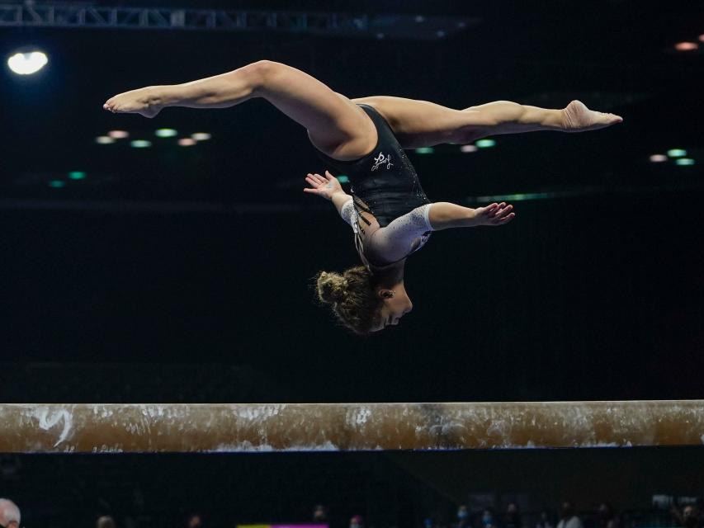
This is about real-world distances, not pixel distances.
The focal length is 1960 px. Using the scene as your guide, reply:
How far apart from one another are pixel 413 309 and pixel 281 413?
23.0 m

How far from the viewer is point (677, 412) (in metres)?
7.94

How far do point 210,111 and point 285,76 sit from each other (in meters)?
15.2

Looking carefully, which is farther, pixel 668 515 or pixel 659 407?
pixel 668 515

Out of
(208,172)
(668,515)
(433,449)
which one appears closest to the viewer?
(433,449)

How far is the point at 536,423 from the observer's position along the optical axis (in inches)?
306

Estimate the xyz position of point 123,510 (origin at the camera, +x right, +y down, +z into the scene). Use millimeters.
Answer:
(-3219, 3469, 27532)

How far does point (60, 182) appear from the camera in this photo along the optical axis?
29182mm

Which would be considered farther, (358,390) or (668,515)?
(358,390)

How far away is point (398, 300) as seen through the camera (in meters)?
8.13

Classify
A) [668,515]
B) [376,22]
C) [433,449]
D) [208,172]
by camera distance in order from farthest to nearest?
[208,172] > [668,515] > [376,22] > [433,449]

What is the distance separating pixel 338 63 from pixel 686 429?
12.1 meters

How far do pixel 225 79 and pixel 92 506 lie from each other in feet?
68.7

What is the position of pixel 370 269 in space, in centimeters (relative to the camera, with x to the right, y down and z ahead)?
(8, 2, 813)

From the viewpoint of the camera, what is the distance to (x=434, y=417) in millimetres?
7674

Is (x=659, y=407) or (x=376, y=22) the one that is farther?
(x=376, y=22)

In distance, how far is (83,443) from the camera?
7.09 m

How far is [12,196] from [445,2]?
14.4 meters

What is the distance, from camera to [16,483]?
2816 cm

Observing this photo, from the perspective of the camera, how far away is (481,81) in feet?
67.4

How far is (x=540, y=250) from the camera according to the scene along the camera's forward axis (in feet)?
96.2

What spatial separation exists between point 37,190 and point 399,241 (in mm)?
22719

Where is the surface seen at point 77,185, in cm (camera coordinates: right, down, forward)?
(-415, -119, 2951)
